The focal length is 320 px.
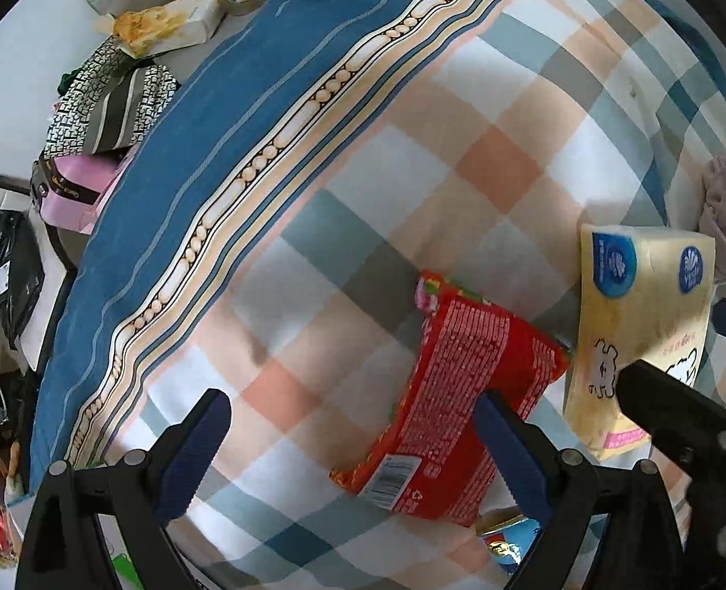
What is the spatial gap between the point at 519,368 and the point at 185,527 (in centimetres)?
22.0

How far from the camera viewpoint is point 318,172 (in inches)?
5.04

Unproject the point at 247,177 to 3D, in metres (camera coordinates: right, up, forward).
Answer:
(-0.054, 0.055, 0.133)

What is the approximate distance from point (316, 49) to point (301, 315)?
138mm

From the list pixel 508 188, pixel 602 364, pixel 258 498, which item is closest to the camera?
pixel 602 364

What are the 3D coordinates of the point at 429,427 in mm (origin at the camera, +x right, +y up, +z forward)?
(26, -50, 110)

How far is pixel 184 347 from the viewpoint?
0.138m

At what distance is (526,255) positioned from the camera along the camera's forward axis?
0.115m

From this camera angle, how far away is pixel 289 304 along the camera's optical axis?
0.132 meters

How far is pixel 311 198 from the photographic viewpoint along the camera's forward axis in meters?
0.129

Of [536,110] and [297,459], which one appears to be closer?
[536,110]

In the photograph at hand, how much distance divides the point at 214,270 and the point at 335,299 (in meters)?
0.061

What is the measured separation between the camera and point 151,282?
0.142 meters

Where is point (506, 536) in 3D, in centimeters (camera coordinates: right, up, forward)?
(7.8, -12.7, 11.7)

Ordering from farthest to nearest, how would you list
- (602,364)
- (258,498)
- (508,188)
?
(258,498)
(508,188)
(602,364)

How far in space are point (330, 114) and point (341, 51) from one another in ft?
0.135

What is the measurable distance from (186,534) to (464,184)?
263 millimetres

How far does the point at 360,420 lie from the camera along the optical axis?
5.12 inches

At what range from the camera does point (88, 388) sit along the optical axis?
15.2 cm

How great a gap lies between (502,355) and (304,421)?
0.293 ft

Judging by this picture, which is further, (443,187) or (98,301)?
(98,301)

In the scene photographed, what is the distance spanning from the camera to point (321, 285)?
0.130 metres

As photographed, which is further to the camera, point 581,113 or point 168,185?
point 168,185
